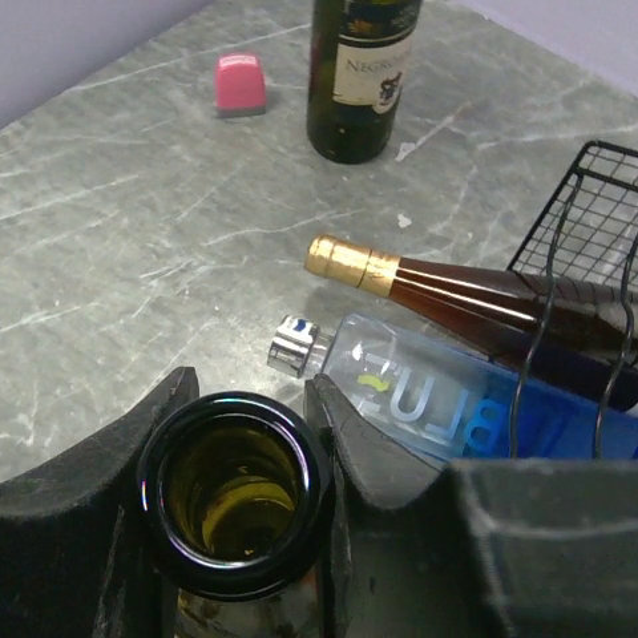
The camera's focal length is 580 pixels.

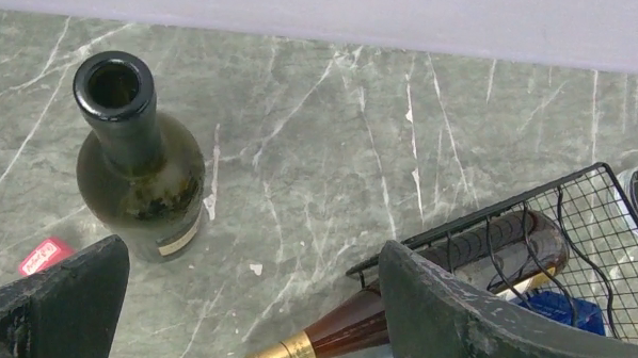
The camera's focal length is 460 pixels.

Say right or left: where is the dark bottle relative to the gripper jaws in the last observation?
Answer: Left
